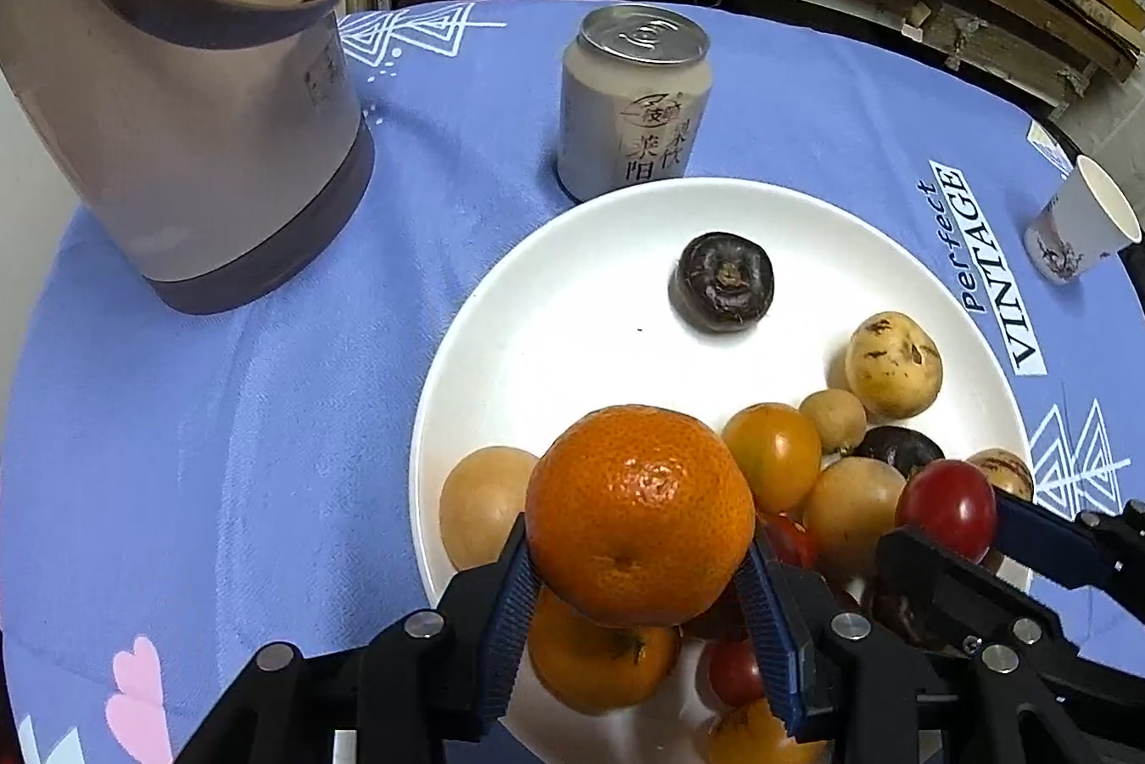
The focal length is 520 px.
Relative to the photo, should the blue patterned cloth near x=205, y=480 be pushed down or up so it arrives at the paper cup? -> up
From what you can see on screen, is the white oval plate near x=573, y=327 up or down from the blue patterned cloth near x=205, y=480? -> up
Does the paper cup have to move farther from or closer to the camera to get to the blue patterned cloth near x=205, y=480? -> closer
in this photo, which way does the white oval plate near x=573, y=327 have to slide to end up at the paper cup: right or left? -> right
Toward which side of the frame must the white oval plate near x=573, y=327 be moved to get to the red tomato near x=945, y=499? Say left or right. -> right
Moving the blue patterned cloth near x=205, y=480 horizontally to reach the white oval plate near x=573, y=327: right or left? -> right
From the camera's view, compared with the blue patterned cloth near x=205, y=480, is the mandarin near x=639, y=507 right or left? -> right
